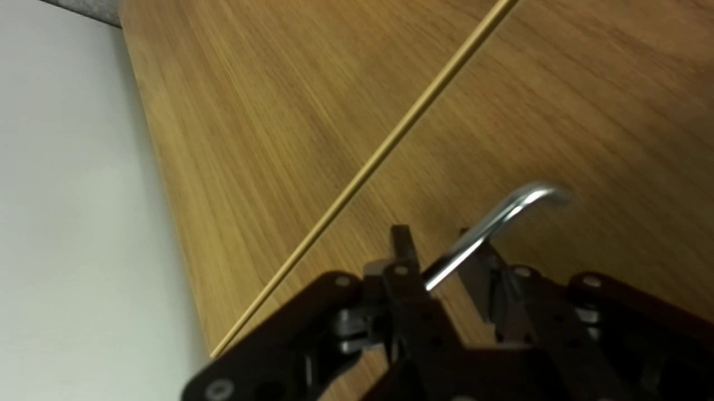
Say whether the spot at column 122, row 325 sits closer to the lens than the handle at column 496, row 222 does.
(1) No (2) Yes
1

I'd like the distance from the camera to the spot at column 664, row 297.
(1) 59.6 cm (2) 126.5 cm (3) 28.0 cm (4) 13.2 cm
4

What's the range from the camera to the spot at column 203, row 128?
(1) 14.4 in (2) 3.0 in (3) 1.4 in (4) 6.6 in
1

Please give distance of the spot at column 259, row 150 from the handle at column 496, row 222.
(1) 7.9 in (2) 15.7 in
1

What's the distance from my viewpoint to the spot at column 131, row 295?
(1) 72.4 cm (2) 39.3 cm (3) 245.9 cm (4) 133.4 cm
2

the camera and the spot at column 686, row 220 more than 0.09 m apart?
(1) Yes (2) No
1

